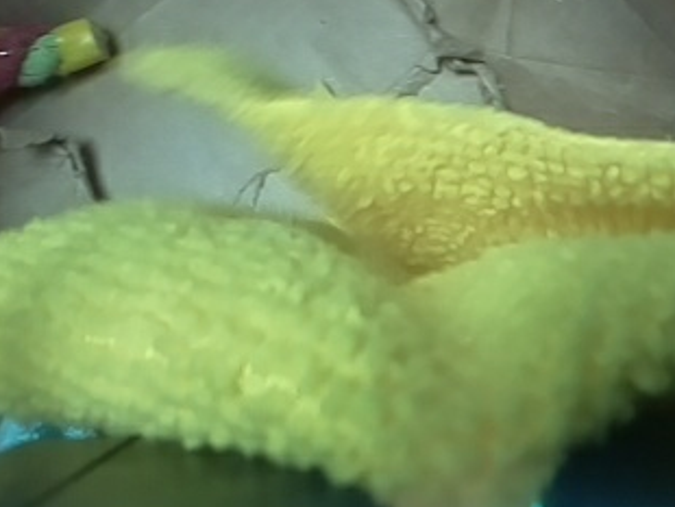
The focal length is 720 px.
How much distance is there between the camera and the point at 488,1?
193 millimetres

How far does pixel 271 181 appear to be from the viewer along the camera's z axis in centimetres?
20.0

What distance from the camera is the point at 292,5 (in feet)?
0.657

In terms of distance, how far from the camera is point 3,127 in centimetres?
20.9

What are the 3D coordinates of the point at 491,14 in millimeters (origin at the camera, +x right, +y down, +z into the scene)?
(41, -66, 193)

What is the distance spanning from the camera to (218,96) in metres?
0.202

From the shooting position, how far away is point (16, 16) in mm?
205

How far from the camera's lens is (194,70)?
0.668ft

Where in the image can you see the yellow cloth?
(436, 323)

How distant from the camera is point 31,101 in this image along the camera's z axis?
0.683ft

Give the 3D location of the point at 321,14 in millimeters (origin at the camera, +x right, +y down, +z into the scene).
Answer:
(-5, -66, 199)
